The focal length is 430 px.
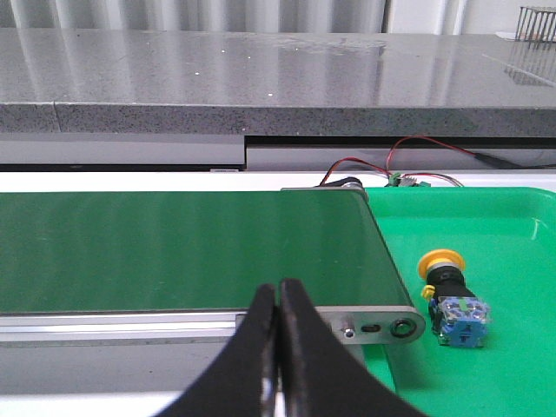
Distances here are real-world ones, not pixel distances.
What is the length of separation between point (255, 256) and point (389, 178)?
30.6 cm

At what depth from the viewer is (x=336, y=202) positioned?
1.214 feet

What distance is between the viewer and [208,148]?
56.9 centimetres

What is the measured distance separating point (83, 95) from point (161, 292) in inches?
14.80

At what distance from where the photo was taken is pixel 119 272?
287mm

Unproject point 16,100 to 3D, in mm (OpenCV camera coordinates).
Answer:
(-313, -119, 524)

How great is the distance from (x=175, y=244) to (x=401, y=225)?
0.257m

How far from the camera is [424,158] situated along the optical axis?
58.5 cm

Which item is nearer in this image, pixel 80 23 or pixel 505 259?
pixel 505 259

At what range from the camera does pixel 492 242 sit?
43.7 centimetres

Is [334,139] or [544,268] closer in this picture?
[544,268]

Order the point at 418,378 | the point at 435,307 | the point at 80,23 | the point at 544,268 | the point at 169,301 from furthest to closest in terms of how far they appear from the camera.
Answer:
1. the point at 80,23
2. the point at 544,268
3. the point at 435,307
4. the point at 418,378
5. the point at 169,301

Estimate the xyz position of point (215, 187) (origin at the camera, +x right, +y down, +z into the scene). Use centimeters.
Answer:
(-7.6, -1.4, 54.0)

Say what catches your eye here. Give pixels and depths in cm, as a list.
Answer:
- green tray (512, 243): 43.6 cm

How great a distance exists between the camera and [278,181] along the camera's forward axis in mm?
555

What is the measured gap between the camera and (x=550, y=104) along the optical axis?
550 millimetres

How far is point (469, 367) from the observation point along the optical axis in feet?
0.996

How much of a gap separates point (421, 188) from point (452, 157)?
14.4cm
